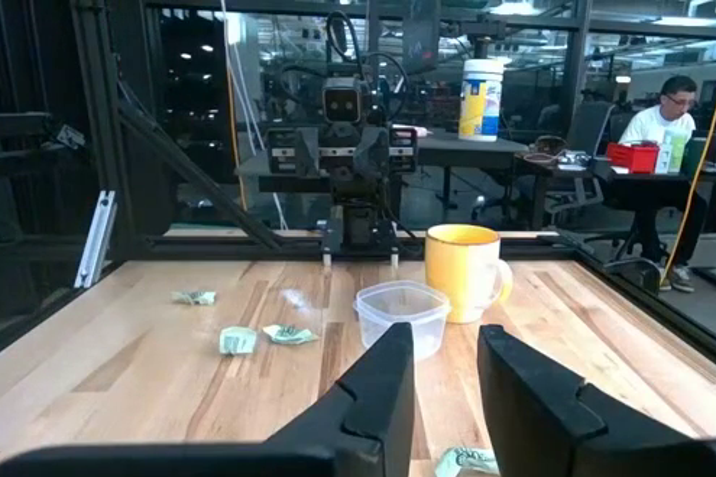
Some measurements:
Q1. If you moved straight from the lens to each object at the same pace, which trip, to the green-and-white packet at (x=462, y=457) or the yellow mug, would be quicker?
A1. The green-and-white packet

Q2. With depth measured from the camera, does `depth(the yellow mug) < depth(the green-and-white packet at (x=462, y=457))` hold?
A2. No

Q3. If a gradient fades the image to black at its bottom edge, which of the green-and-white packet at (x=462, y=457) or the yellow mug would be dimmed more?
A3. The green-and-white packet

